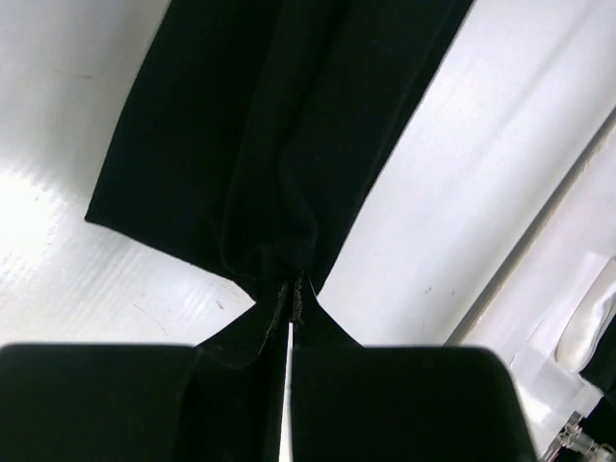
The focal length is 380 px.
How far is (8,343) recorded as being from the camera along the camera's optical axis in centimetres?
21.5

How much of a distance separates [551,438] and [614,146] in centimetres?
58.2

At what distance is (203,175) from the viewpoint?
8.64 inches

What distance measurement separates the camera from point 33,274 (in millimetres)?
209

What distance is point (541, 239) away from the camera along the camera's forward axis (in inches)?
17.00

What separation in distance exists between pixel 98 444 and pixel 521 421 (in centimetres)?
3.4

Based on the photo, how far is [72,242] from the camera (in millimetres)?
212

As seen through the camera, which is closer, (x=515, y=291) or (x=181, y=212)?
(x=181, y=212)

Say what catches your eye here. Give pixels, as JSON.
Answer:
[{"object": "black clothing", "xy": [280, 144]}]

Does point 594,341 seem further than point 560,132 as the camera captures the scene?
Yes

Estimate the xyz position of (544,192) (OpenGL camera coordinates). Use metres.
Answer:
(0.262, 0.047, -0.416)

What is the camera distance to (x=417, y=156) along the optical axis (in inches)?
12.13

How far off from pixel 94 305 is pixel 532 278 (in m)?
0.463

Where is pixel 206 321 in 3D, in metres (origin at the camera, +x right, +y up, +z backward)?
(-0.073, -0.063, -0.271)

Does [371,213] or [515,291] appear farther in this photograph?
[515,291]

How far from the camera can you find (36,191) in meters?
0.195

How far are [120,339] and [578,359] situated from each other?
64.8cm

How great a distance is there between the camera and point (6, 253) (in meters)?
0.199
